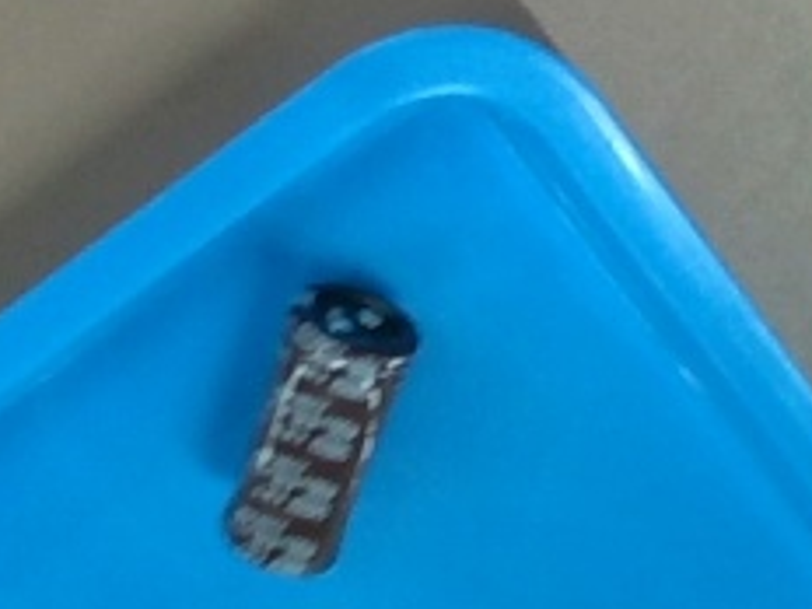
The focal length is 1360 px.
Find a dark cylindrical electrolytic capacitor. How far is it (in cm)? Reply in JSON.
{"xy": [351, 341], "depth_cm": 28.6}
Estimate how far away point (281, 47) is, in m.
0.290
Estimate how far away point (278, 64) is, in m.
0.292
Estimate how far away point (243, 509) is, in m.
0.301
